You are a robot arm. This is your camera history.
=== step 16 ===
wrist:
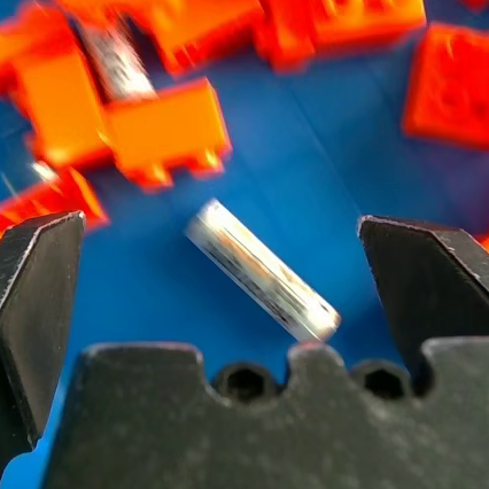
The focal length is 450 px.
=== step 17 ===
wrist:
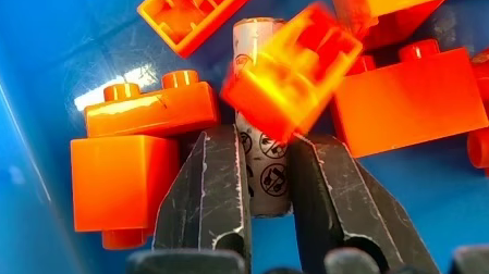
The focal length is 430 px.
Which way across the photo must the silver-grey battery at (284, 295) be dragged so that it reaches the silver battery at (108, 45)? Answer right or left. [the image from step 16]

Left

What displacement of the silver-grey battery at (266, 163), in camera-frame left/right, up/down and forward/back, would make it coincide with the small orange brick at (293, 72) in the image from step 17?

Right 0.3 centimetres, up 1.9 centimetres and back 2.7 centimetres

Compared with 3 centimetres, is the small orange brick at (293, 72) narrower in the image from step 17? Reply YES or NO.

YES

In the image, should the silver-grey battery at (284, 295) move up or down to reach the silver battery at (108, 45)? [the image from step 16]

Up

